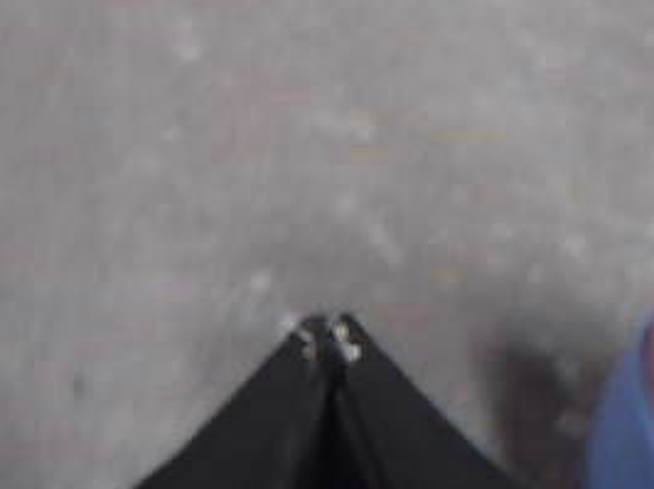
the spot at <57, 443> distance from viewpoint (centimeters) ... 31.8
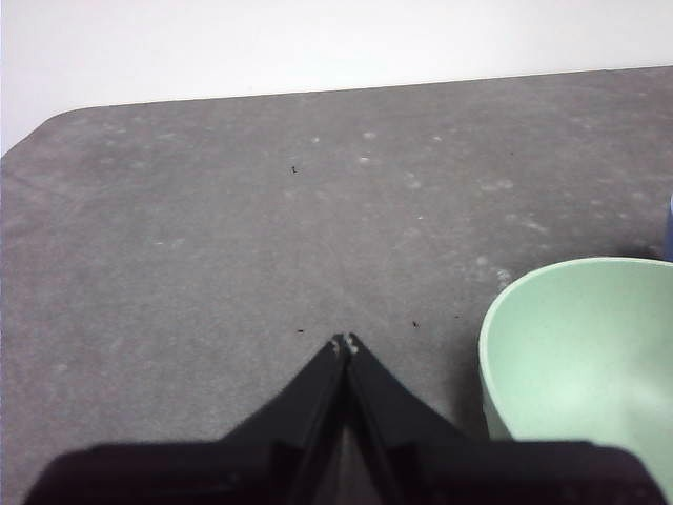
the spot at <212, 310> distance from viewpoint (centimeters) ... 33.4
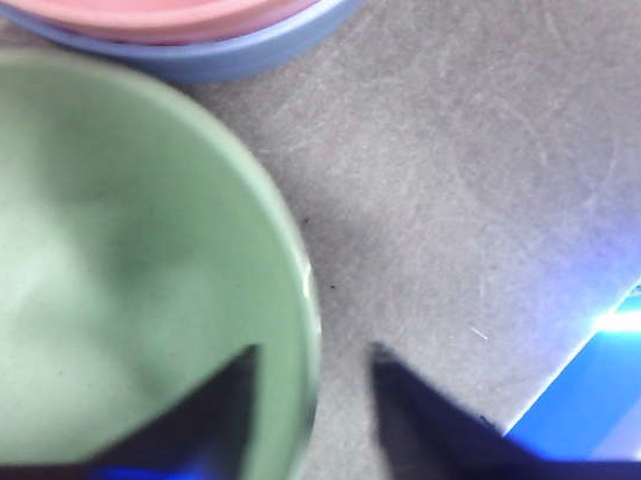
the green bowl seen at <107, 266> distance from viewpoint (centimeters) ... 19.7
